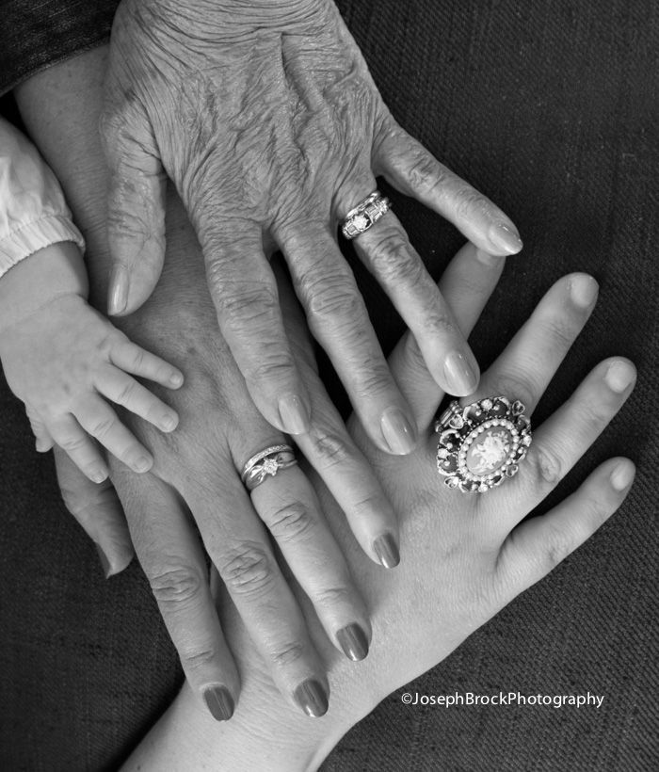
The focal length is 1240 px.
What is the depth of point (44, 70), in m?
0.43
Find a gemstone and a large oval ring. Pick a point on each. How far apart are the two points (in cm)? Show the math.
Gemstone: pixel (490, 451), depth ≈ 39.5 cm
Large oval ring: pixel (482, 442), depth ≈ 39.4 cm
Offset across the image ≈ 0.4 cm
Depth offset = 39.5 - 39.4 = 0.1 cm
Straight-line distance = √(offset across the image² + depth offset²) = √(0.4² + 0.1²) = 0.4 cm
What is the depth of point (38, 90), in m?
0.43
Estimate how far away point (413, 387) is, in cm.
40.5
